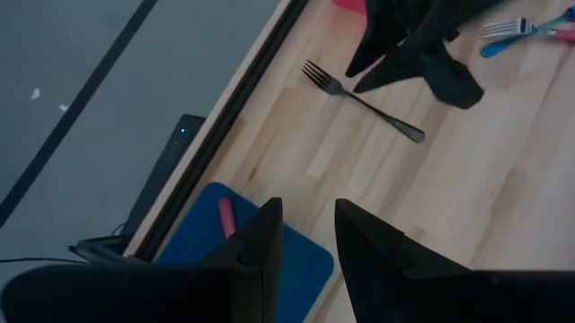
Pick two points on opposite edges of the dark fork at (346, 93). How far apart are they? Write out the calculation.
True size ≈ 21.0 cm
Opposite edges: (304, 67), (422, 141)
Size in the image = √((422 − 304)² + (141 − 67)²) = 139 px
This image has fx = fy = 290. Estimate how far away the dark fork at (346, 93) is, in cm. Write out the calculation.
Distance = focal length × true size / size in the image = 290 × 21.0 / 139 = 43.8 cm
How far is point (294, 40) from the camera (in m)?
0.466
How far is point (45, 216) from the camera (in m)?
1.253
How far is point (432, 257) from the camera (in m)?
0.065
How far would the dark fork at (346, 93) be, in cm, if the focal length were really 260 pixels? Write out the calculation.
Distance = focal length × true size / size in the image = 260 × 21.0 / 139 = 39.3 cm
